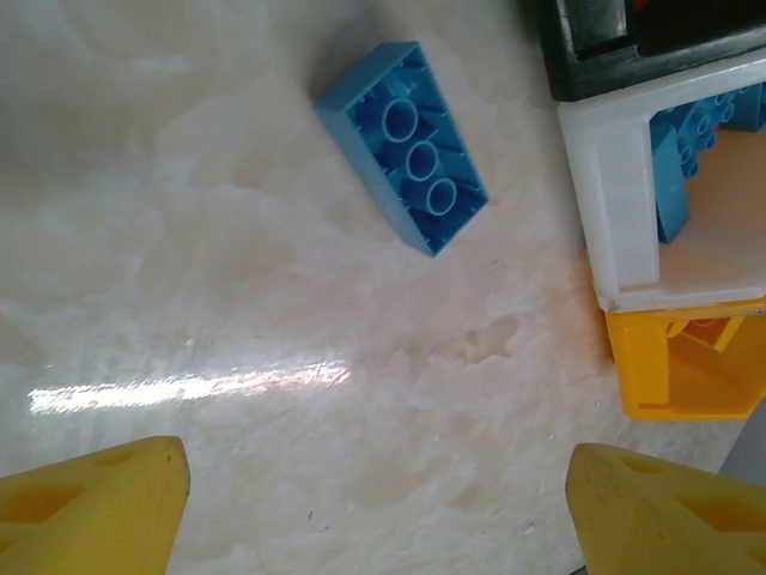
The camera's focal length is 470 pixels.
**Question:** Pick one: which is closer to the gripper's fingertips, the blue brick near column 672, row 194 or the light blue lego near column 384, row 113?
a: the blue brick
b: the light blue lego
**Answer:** b: the light blue lego

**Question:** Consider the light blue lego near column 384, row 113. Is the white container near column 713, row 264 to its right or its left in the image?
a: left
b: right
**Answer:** b: right

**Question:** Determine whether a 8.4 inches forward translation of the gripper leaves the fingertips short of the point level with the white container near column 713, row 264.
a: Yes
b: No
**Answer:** b: No

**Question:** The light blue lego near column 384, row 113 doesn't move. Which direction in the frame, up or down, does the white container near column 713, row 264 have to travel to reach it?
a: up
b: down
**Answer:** a: up

